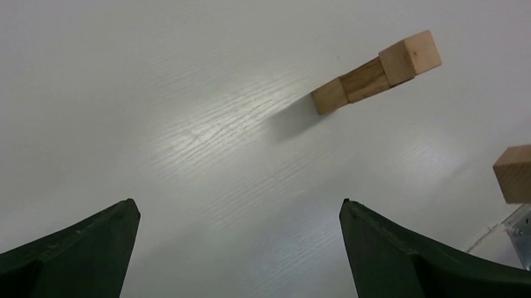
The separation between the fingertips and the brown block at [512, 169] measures 185mm.
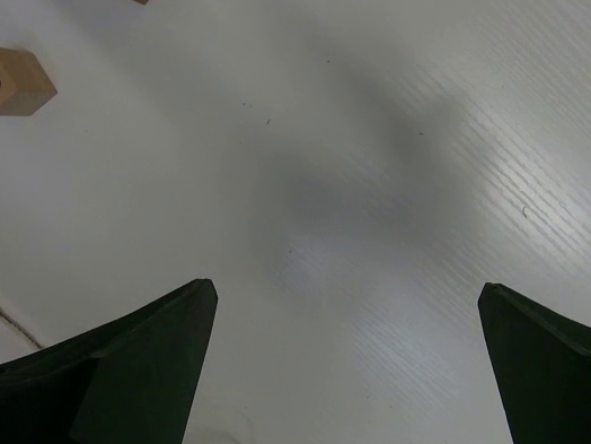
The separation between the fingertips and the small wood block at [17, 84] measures 252mm.
